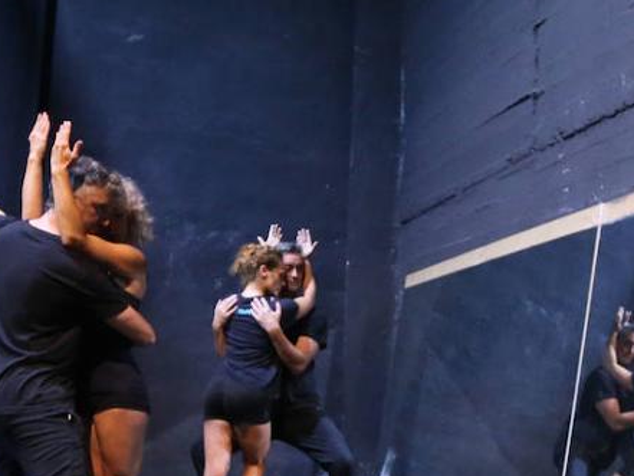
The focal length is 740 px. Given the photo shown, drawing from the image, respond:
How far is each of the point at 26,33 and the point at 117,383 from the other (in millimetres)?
2677

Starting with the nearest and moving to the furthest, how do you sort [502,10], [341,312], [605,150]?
1. [605,150]
2. [502,10]
3. [341,312]

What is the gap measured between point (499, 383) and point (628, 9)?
162cm

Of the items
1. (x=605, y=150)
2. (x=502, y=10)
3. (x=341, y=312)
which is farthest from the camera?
(x=341, y=312)

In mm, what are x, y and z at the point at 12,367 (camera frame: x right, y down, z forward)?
(-806, 369, 2097)

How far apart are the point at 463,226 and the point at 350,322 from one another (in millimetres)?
1134

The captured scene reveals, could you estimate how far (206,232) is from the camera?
15.3 feet

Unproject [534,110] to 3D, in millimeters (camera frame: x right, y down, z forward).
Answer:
(1059, -591, 3547)

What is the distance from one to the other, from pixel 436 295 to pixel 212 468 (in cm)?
155

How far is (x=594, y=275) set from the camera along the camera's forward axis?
271cm

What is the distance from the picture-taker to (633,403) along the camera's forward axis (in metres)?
2.35

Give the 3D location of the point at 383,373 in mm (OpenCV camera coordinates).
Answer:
(457, 906, 4751)

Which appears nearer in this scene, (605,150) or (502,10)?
(605,150)

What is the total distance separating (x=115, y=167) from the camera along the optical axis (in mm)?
4586

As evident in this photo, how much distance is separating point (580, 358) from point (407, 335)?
5.63 feet

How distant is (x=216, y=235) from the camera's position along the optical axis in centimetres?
468

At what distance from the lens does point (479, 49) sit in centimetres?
417

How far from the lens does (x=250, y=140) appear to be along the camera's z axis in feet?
15.9

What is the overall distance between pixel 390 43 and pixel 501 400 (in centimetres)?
295

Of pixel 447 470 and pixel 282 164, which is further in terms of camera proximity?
pixel 282 164

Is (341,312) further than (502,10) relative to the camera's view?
Yes

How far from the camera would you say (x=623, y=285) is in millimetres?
2531

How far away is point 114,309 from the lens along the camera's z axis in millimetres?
2187
